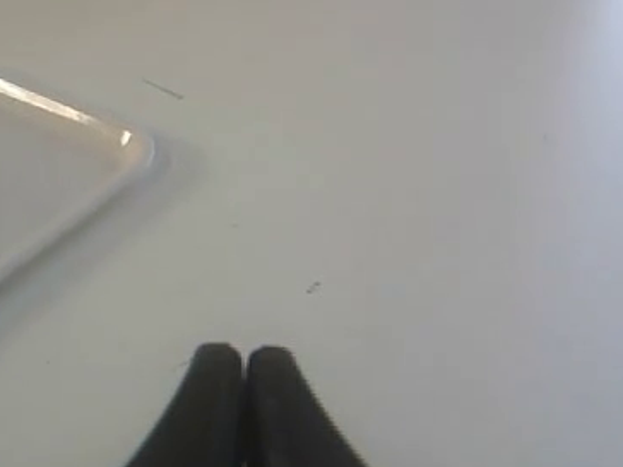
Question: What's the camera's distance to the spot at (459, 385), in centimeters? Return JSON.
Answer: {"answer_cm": 30.1}

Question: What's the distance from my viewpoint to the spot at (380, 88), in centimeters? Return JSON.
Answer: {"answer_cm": 46.0}

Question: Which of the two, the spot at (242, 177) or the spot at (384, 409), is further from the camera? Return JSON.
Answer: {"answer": "spot at (242, 177)"}

